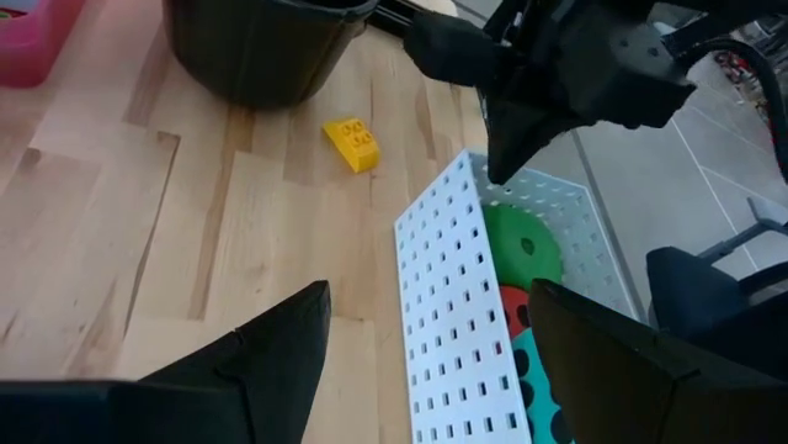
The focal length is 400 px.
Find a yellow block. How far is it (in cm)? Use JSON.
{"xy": [351, 137], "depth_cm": 40.3}
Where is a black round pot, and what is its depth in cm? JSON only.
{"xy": [259, 48], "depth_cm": 31.0}
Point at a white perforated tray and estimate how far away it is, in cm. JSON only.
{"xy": [463, 387], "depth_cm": 25.7}
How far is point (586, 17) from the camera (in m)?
0.213
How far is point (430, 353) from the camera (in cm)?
29.4
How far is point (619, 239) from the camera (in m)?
2.341
